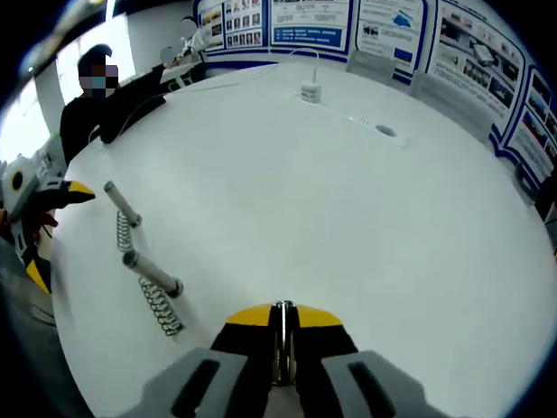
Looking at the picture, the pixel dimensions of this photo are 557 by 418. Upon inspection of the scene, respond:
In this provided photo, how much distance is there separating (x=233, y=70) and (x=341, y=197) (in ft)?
12.13

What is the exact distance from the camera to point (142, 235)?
0.511 ft

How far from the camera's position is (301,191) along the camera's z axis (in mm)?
187

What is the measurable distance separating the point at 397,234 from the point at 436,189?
126 millimetres

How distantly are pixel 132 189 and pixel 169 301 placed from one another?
0.17m

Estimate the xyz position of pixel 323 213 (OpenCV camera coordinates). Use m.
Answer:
(0.041, 0.004, 0.170)

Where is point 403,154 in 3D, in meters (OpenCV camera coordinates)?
(0.194, -0.087, 0.242)

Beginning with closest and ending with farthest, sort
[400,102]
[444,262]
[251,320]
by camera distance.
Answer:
1. [251,320]
2. [444,262]
3. [400,102]

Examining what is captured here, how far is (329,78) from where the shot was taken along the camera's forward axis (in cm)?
54.5

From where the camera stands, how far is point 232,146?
0.24m

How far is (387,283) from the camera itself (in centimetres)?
12.6

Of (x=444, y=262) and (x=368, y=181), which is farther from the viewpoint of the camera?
(x=368, y=181)

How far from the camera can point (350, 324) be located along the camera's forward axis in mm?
109

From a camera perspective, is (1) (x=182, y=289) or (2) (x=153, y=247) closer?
(1) (x=182, y=289)

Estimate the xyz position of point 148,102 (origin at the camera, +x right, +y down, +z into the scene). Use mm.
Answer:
(-384, -317, 397)

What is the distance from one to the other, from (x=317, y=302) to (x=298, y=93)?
443 millimetres

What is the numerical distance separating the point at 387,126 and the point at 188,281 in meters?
0.40

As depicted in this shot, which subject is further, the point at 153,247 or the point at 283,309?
the point at 153,247

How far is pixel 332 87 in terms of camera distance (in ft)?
1.51

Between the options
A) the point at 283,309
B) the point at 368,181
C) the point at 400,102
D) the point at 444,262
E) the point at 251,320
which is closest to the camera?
the point at 251,320

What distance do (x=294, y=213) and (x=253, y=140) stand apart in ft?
0.45

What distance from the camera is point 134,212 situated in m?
0.16

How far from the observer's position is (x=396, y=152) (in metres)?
0.24
